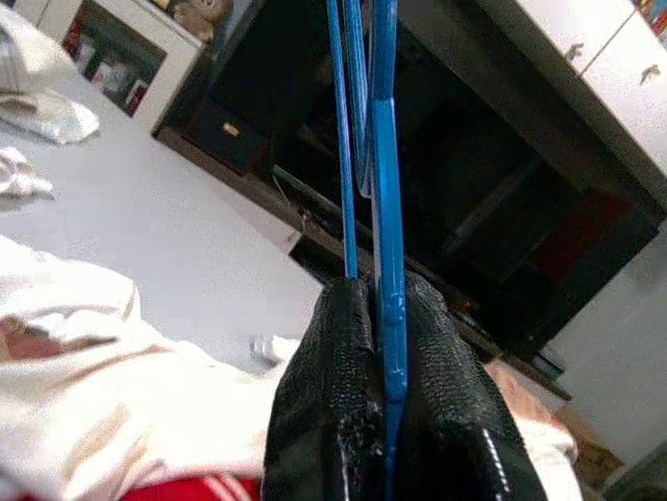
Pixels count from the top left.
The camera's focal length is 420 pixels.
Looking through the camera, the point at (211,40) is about 54.3 in away.
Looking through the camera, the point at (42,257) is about 12.3 in away.
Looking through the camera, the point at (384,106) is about 2.7 in away.
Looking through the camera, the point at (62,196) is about 16.9 in away.
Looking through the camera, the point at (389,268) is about 2.6 in away.
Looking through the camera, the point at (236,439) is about 8.0 in away.
